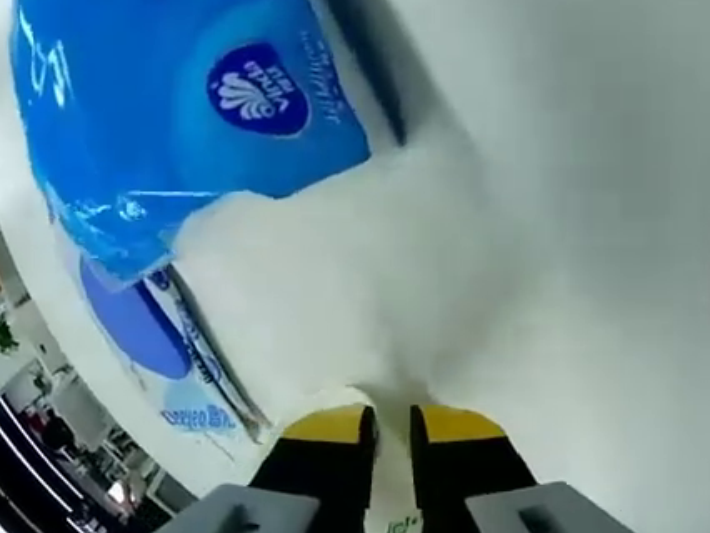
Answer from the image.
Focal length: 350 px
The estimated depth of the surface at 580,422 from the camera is 12cm.
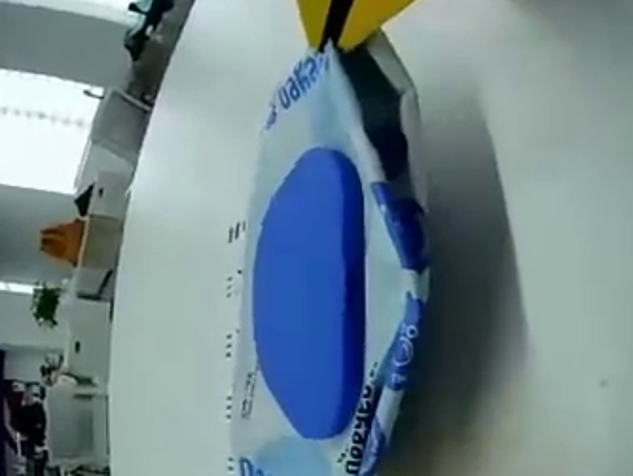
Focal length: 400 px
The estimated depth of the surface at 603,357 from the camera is 9cm.
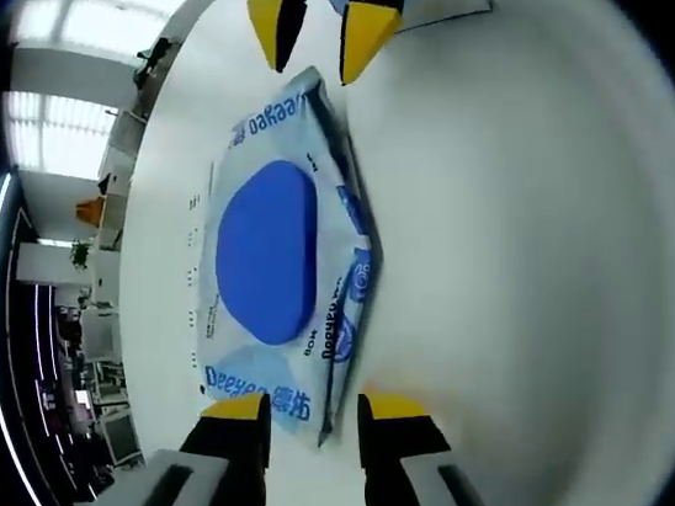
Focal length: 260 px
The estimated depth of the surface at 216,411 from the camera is 8cm.
